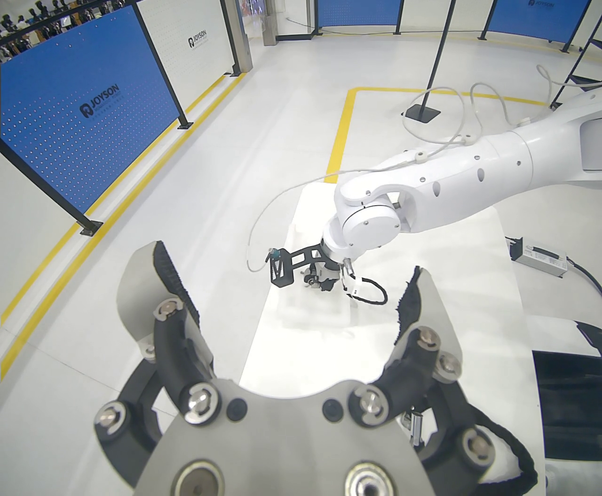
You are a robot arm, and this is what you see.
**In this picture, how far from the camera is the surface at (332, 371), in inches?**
18.3 inches.

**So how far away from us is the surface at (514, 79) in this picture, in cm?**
239.6 centimeters.

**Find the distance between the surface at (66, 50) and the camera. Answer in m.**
1.275 meters.

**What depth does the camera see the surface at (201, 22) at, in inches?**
91.9 inches.

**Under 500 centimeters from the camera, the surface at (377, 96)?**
Yes.

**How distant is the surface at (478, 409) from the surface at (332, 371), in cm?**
27.7 centimeters.

